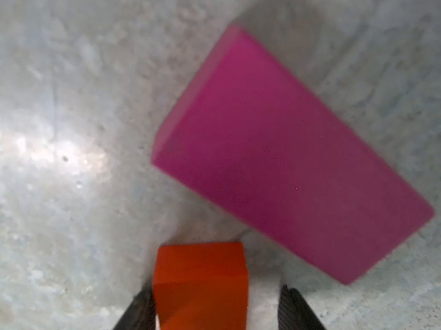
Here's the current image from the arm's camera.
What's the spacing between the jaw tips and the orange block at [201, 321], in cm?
1.5 centimeters.

